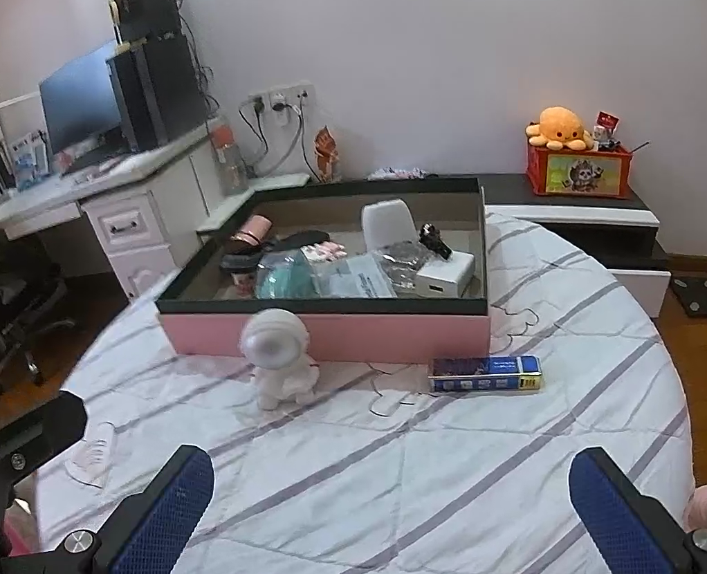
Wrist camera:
Prompt: Let me know the depth of the astronaut near 279,368.
Response: roughly 28.8 cm

Prompt: Need depth of pixel 533,391 from the camera.
Response: roughly 27.1 cm

Prompt: Okay, pixel 600,247 versus pixel 292,304: which one's closer to the camera?
Response: pixel 292,304

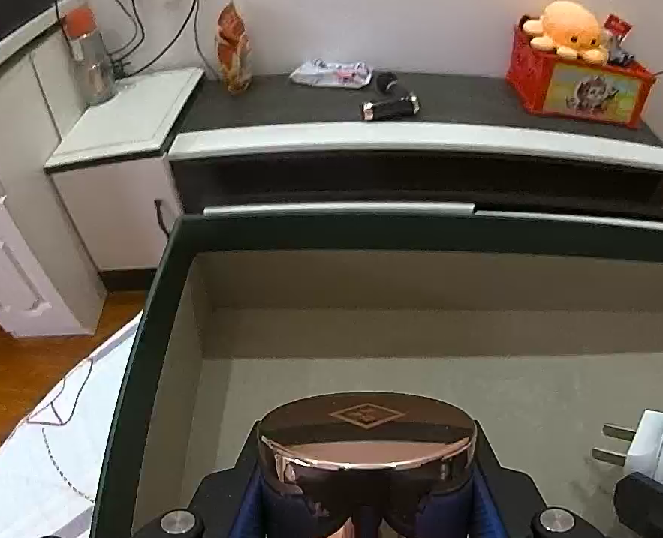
Prompt: Let me know the depth of the tray near 134,346.
Response: roughly 13.2 cm

Prompt: Need depth of the low cabinet near 426,143 from the camera.
Response: roughly 87.6 cm

Prompt: Okay, the cup near 366,533 versus pixel 640,484: which one's closer to the camera?
Response: the cup near 366,533

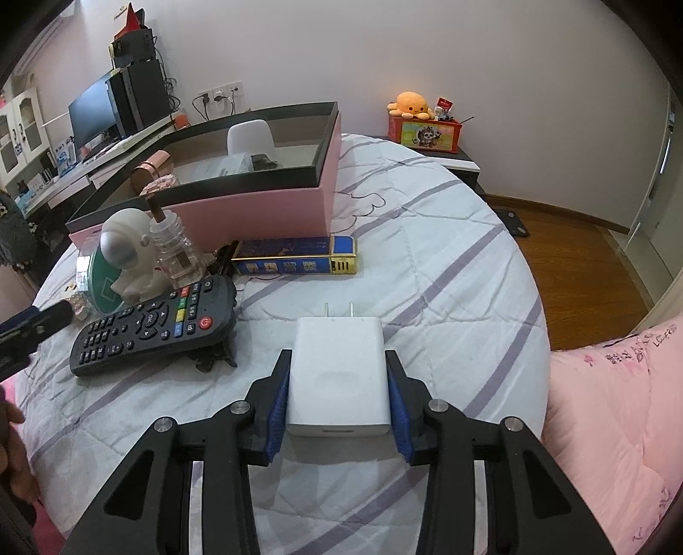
Prompt: Let me know the depth of the plush orange octopus near 412,103.
Response: roughly 90.2 cm

Prompt: Need depth of the toy box near 425,133 from the camera.
Response: roughly 100.3 cm

Prompt: Okay, the white quilt near 448,239 versus the white charger near 337,372: which one's closer to the camera?
Response: the white charger

